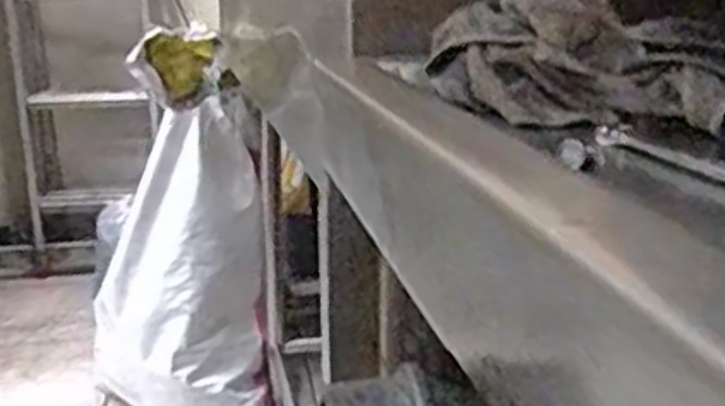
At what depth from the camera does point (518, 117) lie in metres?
0.43

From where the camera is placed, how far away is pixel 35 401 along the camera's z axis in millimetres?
1988

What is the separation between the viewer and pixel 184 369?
71.13 inches

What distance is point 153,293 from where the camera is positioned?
1.81 metres

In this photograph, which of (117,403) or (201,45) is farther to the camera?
(117,403)

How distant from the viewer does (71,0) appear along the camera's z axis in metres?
2.82

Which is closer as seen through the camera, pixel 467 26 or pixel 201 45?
pixel 467 26

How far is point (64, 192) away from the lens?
9.209 feet

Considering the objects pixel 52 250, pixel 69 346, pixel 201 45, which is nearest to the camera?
pixel 201 45

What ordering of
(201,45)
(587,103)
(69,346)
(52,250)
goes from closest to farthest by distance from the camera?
(587,103), (201,45), (69,346), (52,250)

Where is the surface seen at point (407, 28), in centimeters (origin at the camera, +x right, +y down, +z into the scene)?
(2.6, -10.1, 56.6)

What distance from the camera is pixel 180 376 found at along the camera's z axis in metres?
1.81

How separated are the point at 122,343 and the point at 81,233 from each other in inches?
41.35

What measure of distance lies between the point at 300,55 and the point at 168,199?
1.183 feet

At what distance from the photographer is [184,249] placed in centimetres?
177.9

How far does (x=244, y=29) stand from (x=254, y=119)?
0.17 m

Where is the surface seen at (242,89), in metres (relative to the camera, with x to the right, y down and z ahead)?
(-0.200, -0.190, 1.656)

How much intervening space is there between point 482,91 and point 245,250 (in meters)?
1.38

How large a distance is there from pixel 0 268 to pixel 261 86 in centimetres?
147.2

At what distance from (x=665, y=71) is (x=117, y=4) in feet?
8.45

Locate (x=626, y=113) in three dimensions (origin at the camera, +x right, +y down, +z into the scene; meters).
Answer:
(0.110, -0.037, 0.399)

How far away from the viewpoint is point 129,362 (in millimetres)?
1856
